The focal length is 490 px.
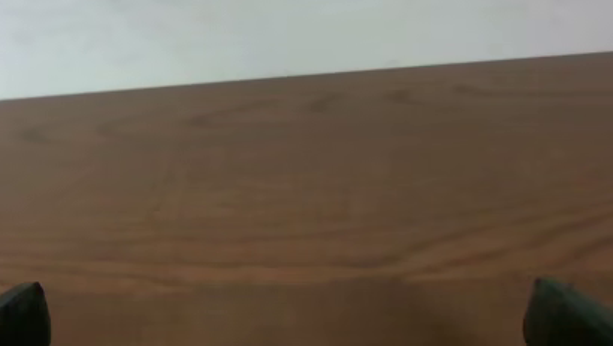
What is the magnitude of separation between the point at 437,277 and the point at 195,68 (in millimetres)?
416

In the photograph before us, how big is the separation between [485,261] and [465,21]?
1.155ft

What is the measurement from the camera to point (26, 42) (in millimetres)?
589

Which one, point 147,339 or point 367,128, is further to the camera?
point 367,128

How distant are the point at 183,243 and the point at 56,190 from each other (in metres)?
0.160

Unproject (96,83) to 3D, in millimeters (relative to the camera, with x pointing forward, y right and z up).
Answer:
(620, -277, 118)

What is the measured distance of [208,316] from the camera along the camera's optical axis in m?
0.311

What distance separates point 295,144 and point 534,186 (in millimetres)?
213

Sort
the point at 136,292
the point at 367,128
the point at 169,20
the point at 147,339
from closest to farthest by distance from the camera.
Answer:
the point at 147,339, the point at 136,292, the point at 367,128, the point at 169,20

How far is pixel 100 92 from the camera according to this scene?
0.622 meters

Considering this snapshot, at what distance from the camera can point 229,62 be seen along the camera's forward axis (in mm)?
606

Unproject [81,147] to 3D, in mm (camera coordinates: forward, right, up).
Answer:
(504, -240, 27)

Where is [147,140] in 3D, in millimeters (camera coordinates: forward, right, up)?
(506, -169, 35)

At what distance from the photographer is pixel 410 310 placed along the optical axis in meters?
0.306

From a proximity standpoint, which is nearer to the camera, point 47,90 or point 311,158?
point 311,158

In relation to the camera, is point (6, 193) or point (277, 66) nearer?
point (6, 193)

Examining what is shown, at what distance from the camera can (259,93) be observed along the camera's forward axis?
0.581 meters

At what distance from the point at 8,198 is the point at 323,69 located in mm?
379

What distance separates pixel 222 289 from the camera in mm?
329

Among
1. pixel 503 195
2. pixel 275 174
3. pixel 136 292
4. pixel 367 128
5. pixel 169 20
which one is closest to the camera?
pixel 136 292

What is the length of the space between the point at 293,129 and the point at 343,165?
8.4cm

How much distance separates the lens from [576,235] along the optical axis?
348 millimetres

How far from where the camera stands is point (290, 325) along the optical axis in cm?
30.2
